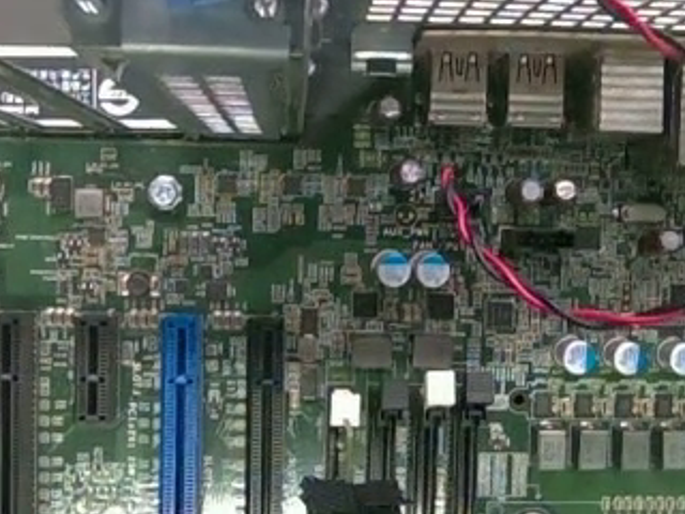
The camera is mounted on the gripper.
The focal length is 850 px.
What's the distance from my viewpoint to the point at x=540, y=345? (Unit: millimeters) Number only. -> 214
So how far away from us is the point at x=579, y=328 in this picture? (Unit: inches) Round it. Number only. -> 8
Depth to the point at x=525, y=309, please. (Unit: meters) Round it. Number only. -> 0.21
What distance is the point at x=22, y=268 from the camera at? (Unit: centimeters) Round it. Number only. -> 21
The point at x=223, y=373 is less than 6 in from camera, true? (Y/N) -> N.
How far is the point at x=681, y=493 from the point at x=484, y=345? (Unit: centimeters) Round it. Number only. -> 6
